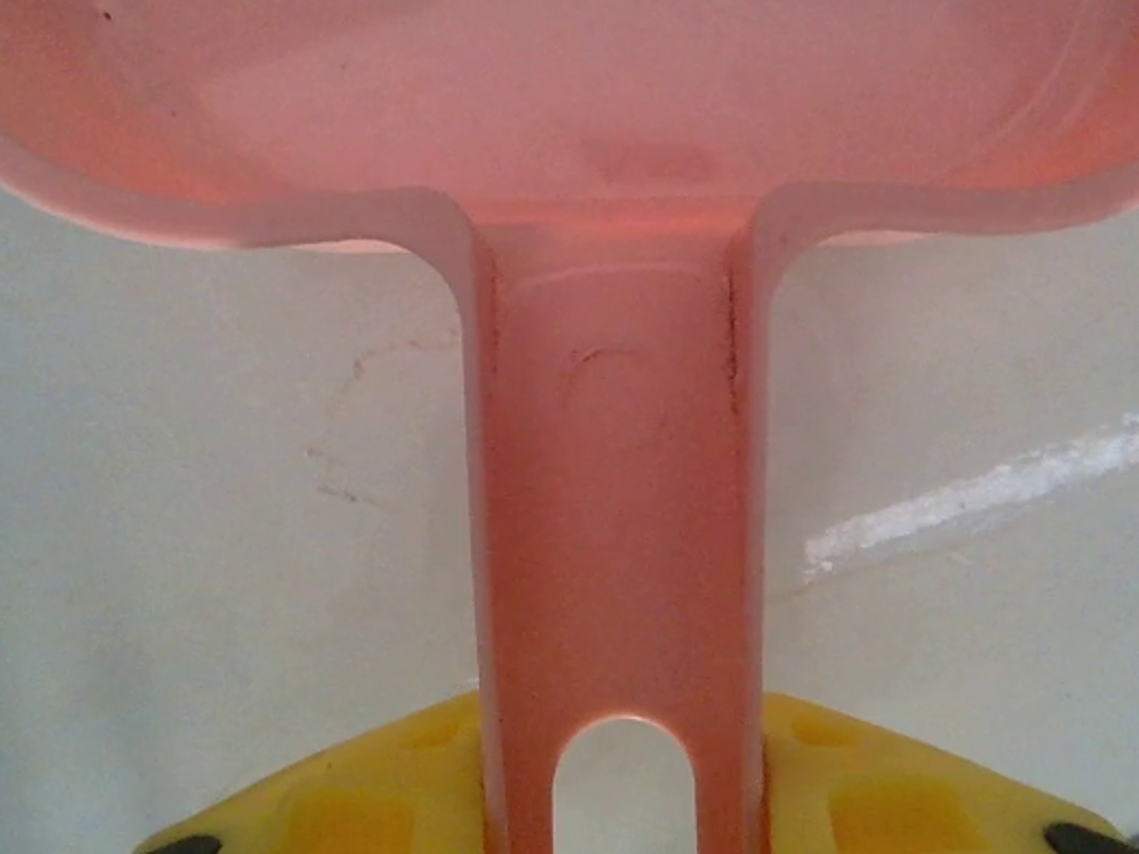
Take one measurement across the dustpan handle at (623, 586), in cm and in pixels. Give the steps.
True size ~ 2.5 cm
Opposite edges: (478, 589), (759, 584)
Apparent size = sqrt((759 - 478)**2 + (589 - 584)**2) = 281 px
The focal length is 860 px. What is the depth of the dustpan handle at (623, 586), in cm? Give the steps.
Distance = focal length * true size / apparent size = 860 * 2.5 / 281 = 7.7 cm
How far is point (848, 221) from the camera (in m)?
0.069
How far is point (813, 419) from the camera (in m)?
0.115
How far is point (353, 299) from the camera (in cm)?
11.2
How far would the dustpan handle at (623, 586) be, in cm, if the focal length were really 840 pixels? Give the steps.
Distance = focal length * true size / apparent size = 840 * 2.5 / 281 = 7.5 cm
